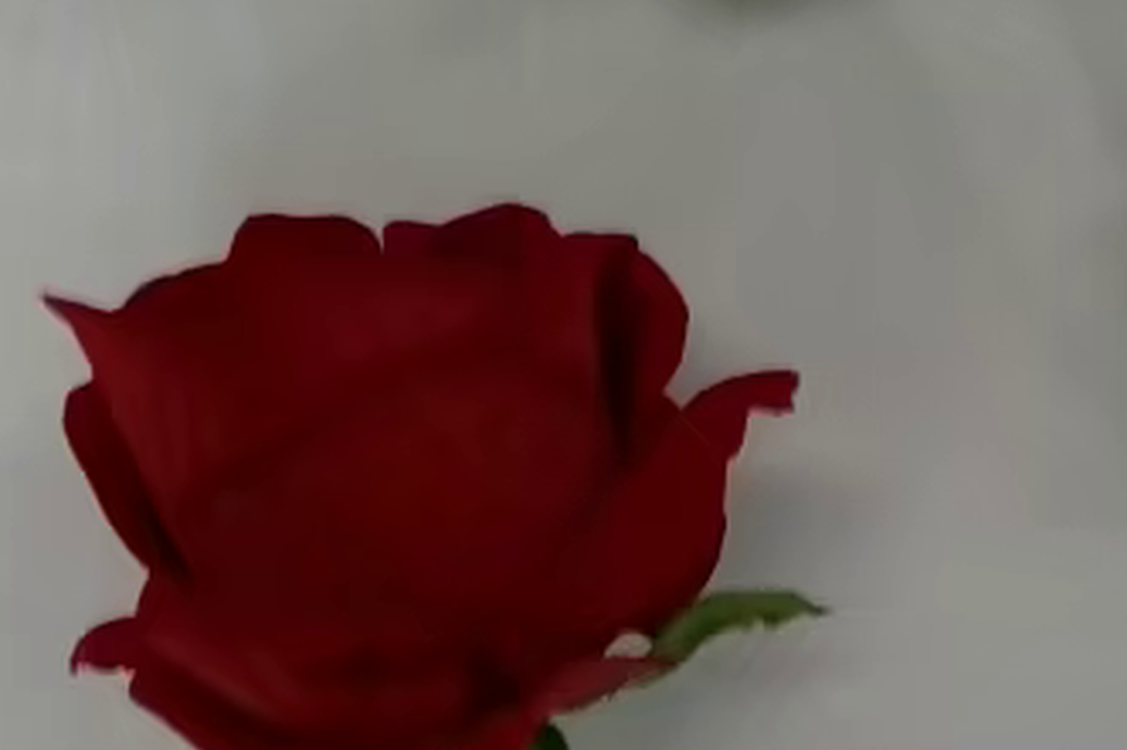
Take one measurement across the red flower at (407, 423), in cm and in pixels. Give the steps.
Physical size: about 7.2 cm
Endpoints: (147, 706), (582, 234)
Size in pixels = sqrt((582 - 147)^2 + (706 - 234)^2) = 642 px
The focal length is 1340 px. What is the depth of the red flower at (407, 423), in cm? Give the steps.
Depth = focal length * physical size / size in pixels = 1340 * 7.2 / 642 = 15.0 cm
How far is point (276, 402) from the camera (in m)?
0.14
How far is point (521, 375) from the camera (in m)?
0.15
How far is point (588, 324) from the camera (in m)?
0.15
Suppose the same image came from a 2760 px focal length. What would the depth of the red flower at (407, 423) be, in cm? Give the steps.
Depth = focal length * physical size / size in pixels = 2760 * 7.2 / 642 = 31.0 cm
